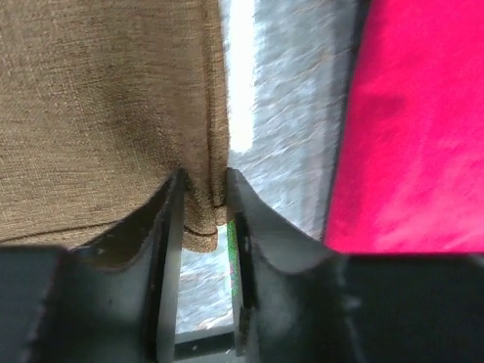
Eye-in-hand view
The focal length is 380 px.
What about the red cloth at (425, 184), within 60mm of the jaw tips? Write 1 for yes and 0 for no.
Answer: 0
